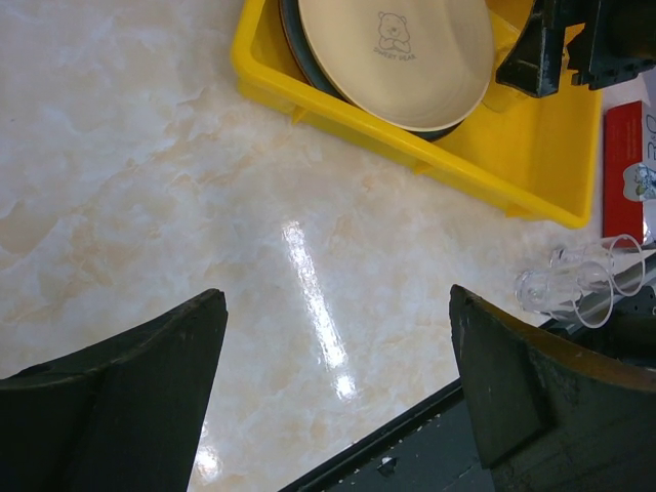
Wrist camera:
1. If the gripper were to line up with the cream plate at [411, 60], would it shift left or right?
right
2. What distance along the pointing axis separates the jaws from the cream plate? Measure in mm. No need to be exact. Leave out the unit.
292
